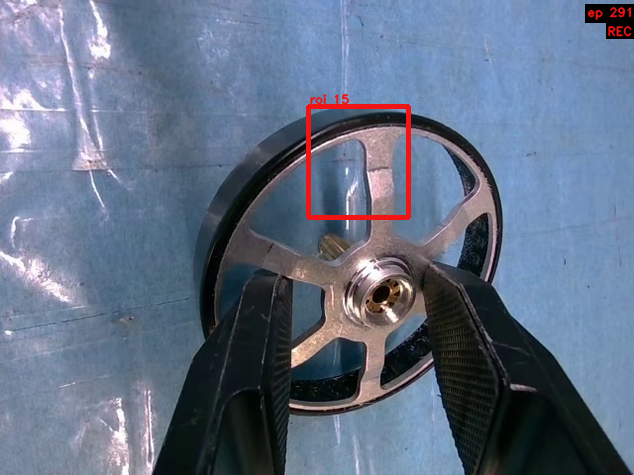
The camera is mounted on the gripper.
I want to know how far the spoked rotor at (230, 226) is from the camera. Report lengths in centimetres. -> 8.0 centimetres
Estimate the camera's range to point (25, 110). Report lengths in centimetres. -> 8.8 centimetres
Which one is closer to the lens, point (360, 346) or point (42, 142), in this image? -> point (42, 142)
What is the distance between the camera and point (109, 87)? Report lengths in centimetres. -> 9.6 centimetres
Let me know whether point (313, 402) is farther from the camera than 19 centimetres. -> no
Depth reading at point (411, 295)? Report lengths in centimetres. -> 9.8 centimetres
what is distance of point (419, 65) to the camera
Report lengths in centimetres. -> 14.0 centimetres
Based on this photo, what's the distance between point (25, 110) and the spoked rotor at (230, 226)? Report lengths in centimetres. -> 5.6 centimetres
